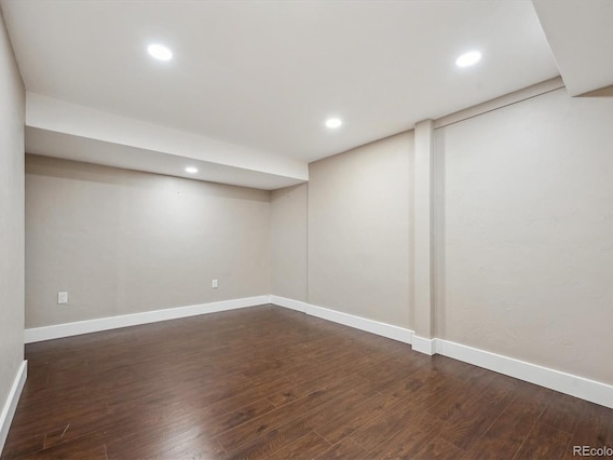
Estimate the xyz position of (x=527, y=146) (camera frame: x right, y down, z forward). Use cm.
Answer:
(195, -74, 265)

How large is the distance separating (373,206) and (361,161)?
2.24 ft

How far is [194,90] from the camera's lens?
2.54 meters

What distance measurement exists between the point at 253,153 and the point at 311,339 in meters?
2.61

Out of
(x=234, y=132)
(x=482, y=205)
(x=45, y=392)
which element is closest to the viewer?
(x=45, y=392)

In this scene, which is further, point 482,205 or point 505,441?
point 482,205

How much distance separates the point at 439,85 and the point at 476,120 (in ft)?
2.35

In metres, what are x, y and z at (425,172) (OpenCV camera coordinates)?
(1.31, -0.64, 3.26)

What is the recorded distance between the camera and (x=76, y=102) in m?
2.71

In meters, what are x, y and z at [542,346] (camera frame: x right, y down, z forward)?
(1.98, 0.98, 2.51)

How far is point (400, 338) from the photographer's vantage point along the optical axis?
11.5ft

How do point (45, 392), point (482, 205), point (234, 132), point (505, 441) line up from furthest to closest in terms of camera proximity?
point (234, 132) > point (482, 205) > point (45, 392) > point (505, 441)

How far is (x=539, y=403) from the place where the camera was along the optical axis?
2245 millimetres

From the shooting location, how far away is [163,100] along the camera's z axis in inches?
107

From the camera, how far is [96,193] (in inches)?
150

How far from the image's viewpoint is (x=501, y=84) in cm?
255

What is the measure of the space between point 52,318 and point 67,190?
5.16ft

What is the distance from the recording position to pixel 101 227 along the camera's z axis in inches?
151

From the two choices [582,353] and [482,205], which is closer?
[582,353]

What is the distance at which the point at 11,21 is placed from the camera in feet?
5.63

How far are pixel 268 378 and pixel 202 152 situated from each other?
8.84 feet

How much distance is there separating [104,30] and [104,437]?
2538mm

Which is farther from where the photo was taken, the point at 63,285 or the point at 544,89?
the point at 63,285
